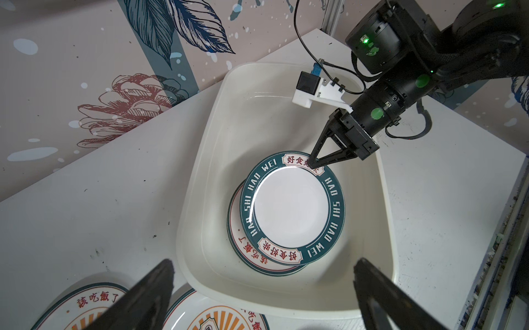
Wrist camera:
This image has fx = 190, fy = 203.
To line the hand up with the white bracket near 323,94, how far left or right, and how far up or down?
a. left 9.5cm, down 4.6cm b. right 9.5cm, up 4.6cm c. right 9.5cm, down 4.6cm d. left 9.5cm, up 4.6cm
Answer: b. right 9.5cm, up 4.6cm
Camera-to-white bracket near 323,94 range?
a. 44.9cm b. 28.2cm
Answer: b. 28.2cm
